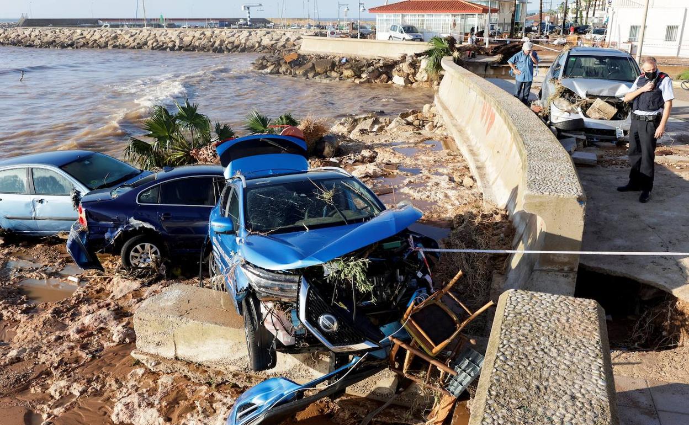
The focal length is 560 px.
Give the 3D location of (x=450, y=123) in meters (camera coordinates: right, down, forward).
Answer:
(2.97, -2.48, 15.53)

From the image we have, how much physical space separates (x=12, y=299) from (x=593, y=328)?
759 cm

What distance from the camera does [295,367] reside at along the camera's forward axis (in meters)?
5.10

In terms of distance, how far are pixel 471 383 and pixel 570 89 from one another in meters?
9.73

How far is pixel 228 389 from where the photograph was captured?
5160mm

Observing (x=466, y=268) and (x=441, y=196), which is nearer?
(x=466, y=268)

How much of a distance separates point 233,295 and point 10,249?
6610mm

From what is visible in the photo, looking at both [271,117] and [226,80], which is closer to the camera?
[271,117]

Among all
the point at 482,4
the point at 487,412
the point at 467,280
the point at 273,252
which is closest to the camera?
the point at 487,412

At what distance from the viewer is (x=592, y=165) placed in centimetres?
987

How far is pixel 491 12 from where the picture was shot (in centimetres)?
5647

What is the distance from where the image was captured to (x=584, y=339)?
11.4 ft

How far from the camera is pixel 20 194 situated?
974cm

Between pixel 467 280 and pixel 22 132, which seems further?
pixel 22 132

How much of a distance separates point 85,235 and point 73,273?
1.03m

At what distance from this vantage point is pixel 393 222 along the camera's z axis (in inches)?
190

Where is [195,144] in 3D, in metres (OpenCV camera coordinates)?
(-3.79, -1.72, 14.12)

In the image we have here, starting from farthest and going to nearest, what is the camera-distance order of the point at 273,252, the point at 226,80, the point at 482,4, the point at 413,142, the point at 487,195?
the point at 482,4 → the point at 226,80 → the point at 413,142 → the point at 487,195 → the point at 273,252

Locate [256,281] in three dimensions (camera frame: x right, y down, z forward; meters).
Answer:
(-0.74, 0.58, 4.66)

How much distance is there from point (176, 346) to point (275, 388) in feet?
5.54

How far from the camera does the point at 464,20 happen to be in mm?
51250

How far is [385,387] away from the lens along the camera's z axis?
4750 mm

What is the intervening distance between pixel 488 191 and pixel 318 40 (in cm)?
4690
